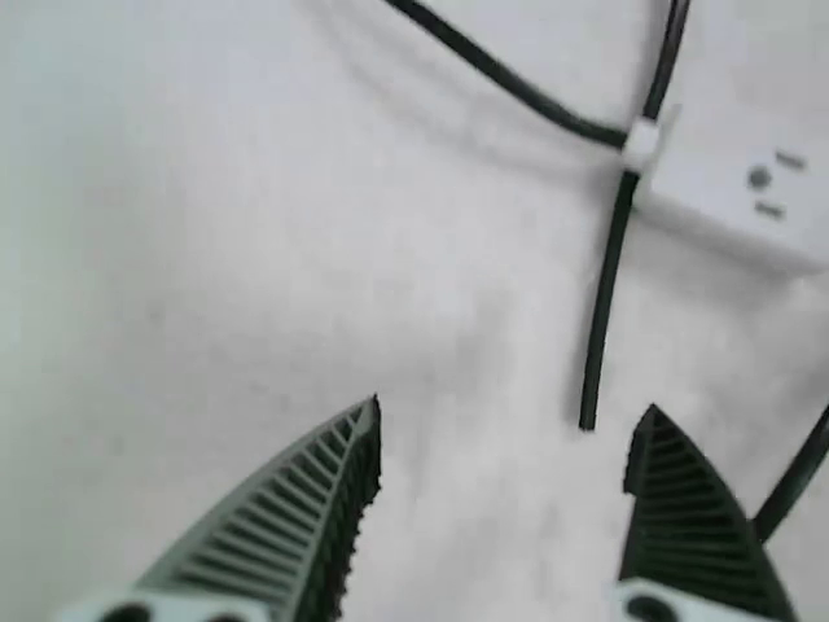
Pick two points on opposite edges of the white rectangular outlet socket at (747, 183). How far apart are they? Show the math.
Physical span ≈ 3.2 cm
Opposite edges: (725, 249), (772, 115)
Span in the image = √((772 - 725)² + (249 - 115)²) = 142 px
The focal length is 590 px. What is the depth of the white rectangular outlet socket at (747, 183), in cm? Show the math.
Depth = focal length × physical span / span in the image = 590 × 3.2 / 142 = 13.3 cm
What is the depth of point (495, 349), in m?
0.15
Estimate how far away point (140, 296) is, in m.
0.17
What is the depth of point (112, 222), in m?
0.17
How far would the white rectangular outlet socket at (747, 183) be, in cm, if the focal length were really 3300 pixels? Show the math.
Depth = focal length × physical span / span in the image = 3300 × 3.2 / 142 = 74.4 cm
